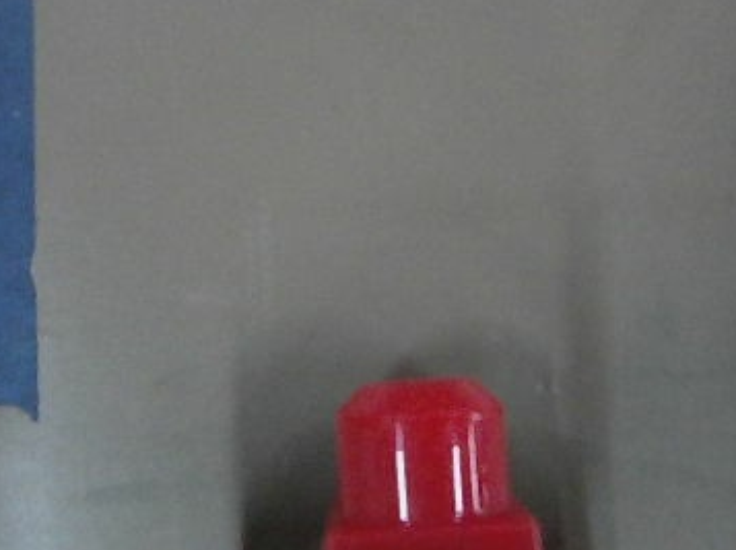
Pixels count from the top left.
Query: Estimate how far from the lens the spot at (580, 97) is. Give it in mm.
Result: About 170 mm from the camera.
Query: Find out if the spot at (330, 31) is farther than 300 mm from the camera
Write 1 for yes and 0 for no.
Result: 0
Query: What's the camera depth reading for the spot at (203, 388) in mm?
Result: Somewhere near 169 mm.
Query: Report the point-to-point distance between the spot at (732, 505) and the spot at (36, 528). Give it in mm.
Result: 123 mm
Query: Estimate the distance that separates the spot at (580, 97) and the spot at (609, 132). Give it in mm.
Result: Close to 8 mm.
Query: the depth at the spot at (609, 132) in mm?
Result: Approximately 170 mm.
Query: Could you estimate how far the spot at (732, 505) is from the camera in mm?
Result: 168 mm, roughly.
